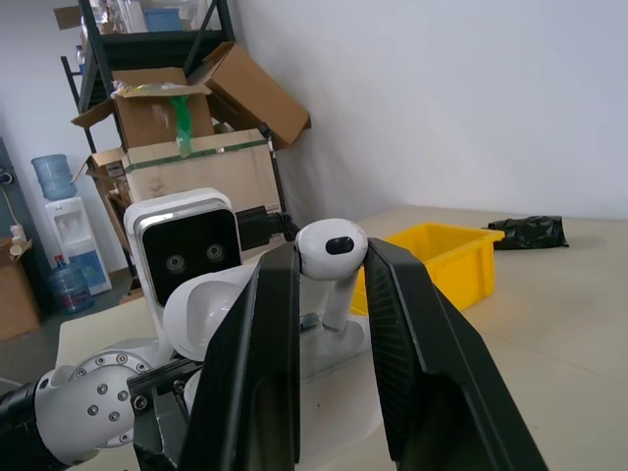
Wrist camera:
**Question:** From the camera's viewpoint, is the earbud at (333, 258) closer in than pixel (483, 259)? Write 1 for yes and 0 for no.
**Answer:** 1

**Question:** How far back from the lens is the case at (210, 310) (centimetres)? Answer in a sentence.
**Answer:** The distance between the lens and the case at (210, 310) is 16.3 centimetres.

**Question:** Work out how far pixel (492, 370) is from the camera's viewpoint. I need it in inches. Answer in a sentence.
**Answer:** The range from the camera to pixel (492, 370) is 2.4 inches.

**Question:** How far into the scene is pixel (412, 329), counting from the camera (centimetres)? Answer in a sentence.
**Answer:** The camera is separated from pixel (412, 329) by 6.3 centimetres.

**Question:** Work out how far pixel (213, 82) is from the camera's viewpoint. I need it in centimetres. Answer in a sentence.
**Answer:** The z-distance from the camera to pixel (213, 82) is 99.6 centimetres.

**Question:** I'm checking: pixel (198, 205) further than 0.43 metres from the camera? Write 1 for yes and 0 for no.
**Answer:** 0

